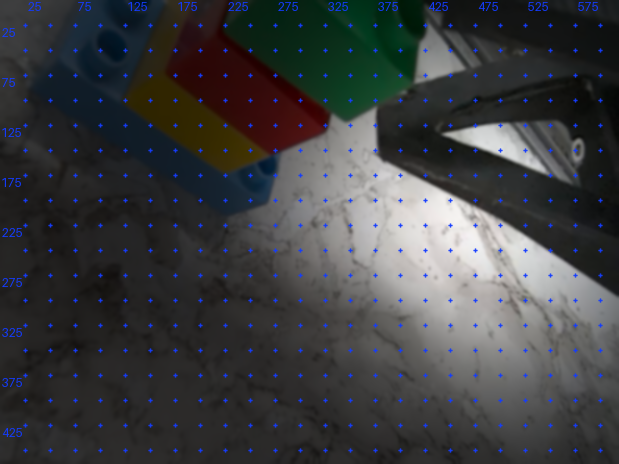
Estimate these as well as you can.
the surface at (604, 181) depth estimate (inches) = 5.0
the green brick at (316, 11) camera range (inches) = 3.6
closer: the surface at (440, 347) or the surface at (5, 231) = surface at (5, 231)
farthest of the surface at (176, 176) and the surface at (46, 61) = surface at (176, 176)
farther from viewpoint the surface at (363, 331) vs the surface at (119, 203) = surface at (363, 331)
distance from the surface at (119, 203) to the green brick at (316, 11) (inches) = 3.1
